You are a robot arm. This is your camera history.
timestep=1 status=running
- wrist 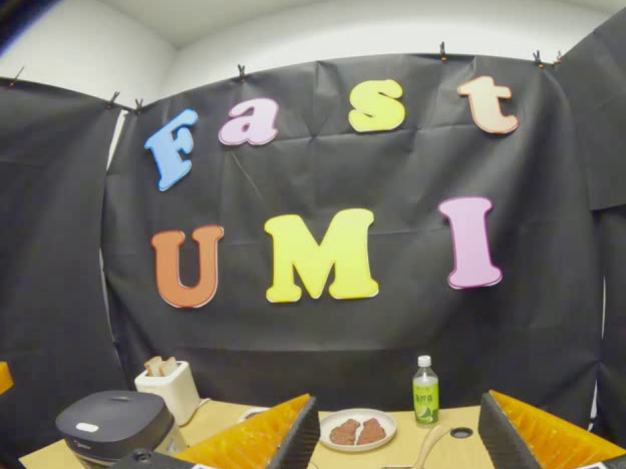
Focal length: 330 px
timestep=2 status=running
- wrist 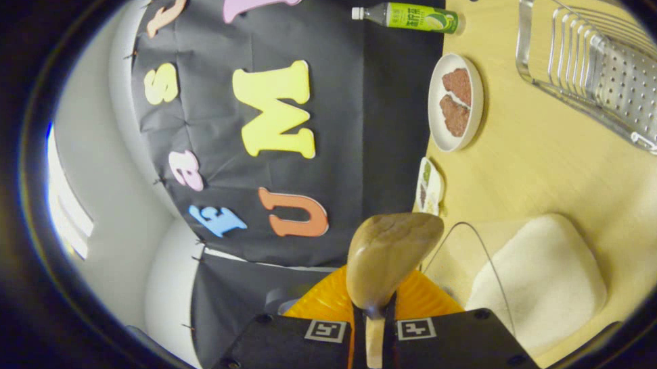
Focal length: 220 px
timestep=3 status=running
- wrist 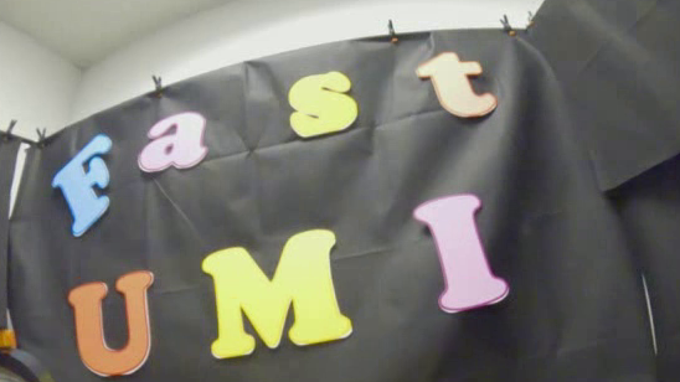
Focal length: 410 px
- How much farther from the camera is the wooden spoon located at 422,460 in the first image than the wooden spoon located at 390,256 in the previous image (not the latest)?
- 27.6 centimetres.
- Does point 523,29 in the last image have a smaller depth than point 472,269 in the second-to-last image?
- No.
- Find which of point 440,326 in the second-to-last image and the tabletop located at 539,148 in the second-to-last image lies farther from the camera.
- The tabletop located at 539,148 in the second-to-last image.
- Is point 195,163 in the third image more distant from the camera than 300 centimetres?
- No.
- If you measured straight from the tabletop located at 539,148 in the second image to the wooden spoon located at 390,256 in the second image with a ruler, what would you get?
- 22.1 centimetres.
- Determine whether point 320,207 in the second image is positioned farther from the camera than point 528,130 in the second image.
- Yes.
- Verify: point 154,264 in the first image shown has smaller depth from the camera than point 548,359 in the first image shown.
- No.
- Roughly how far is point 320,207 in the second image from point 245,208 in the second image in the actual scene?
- 40.3 centimetres.
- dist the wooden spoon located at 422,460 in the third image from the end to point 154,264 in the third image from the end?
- 118.1 centimetres.
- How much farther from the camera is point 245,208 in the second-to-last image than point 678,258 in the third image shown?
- 40.7 centimetres.
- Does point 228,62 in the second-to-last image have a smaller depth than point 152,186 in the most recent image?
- Yes.
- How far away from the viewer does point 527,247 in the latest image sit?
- 86.3 centimetres.
